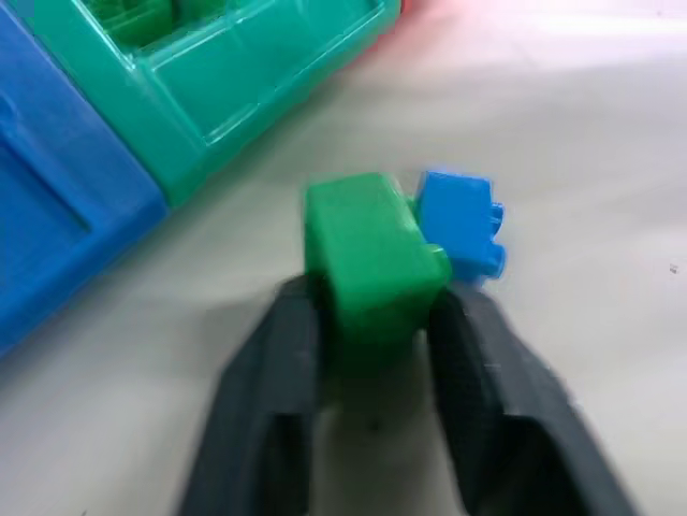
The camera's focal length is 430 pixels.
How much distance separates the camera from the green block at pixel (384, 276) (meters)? approximately 0.077 meters
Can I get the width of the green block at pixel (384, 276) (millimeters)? approximately 24 millimeters
